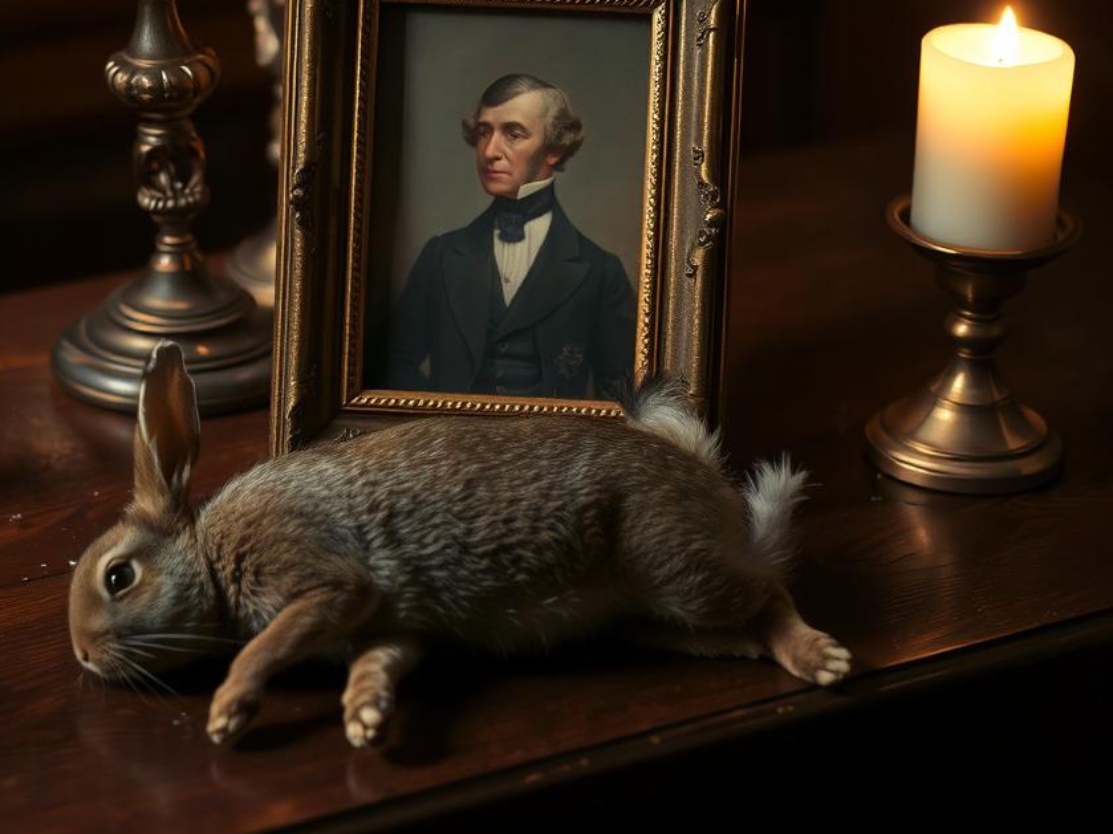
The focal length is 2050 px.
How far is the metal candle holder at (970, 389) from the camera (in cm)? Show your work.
Opposite edges: (906, 197), (906, 486)
Physical size: about 16.2 cm
Size in the image = 486 - 197 = 289 px
Depth = focal length * physical size / size in the image = 2050 * 16.2 / 289 = 114.9 cm
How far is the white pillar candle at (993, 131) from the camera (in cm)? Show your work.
Opposite edges: (1008, 9), (990, 253)
Physical size: about 12.8 cm
Size in the image = sqrt((1008 - 990)^2 + (253 - 9)^2) = 245 px
Depth = focal length * physical size / size in the image = 2050 * 12.8 / 245 = 107.1 cm
